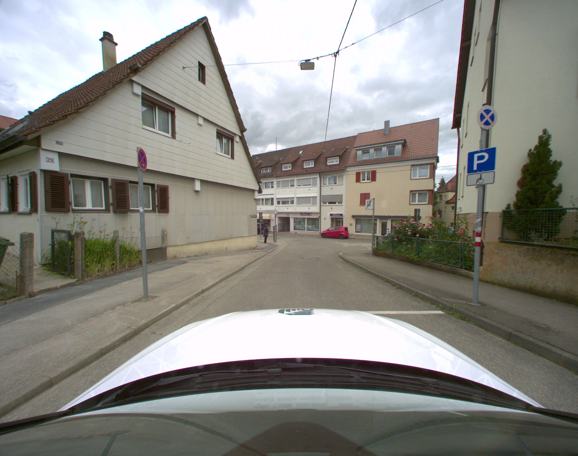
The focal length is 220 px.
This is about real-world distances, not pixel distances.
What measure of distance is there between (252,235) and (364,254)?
6958 mm

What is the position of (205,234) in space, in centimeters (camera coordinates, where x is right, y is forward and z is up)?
(-417, 1029, -38)

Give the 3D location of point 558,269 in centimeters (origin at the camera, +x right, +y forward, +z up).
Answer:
(497, 405, -80)

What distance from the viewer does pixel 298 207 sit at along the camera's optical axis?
33.6 meters

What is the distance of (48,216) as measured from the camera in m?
5.71

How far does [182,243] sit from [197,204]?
1.90 meters

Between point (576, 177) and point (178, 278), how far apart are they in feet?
31.6

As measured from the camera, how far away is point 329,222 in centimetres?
3122

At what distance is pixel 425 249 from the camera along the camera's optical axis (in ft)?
26.8

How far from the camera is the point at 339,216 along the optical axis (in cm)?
3023

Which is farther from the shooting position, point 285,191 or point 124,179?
point 285,191

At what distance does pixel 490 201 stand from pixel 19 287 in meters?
10.2

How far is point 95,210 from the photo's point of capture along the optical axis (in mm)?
6690

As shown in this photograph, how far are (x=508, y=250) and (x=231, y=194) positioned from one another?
11.0 m

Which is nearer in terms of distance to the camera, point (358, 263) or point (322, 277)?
point (322, 277)

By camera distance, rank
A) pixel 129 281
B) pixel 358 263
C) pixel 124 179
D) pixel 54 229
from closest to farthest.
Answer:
pixel 129 281 → pixel 54 229 → pixel 124 179 → pixel 358 263

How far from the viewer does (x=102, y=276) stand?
5.69 metres

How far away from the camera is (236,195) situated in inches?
479

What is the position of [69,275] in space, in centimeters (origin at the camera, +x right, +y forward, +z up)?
(-535, 517, -116)

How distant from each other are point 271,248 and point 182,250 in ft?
23.8

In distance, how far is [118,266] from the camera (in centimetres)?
627

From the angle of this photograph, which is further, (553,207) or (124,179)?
(124,179)

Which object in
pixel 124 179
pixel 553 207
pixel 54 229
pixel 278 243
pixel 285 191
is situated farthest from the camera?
pixel 285 191
